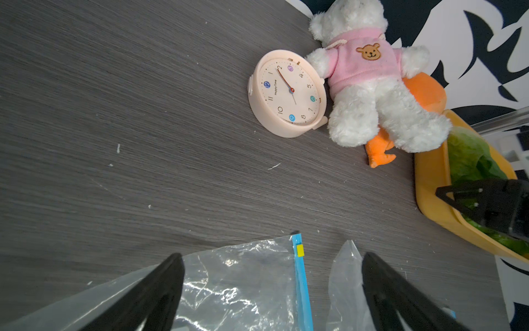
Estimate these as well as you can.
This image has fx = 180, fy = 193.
Q: How much lateral travel brings the tool tip in line with the yellow tray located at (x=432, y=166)?
A: I need to move sideways to line up with the yellow tray, and the move is 32.9 centimetres right.
Q: fingertips to the yellow tray, forward component along the tool axis only?
A: The forward offset of the yellow tray from the gripper's fingertips along the tool axis is 26.3 centimetres.
